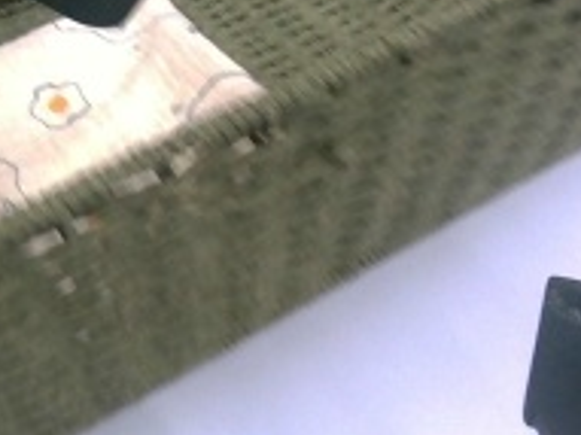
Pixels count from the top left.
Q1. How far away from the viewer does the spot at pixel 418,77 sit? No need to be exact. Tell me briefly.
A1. Looking through the camera, the spot at pixel 418,77 is about 20 centimeters away.

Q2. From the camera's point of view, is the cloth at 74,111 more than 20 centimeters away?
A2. yes

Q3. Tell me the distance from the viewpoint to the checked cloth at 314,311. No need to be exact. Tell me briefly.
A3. This photo doesn't show any checked cloth.

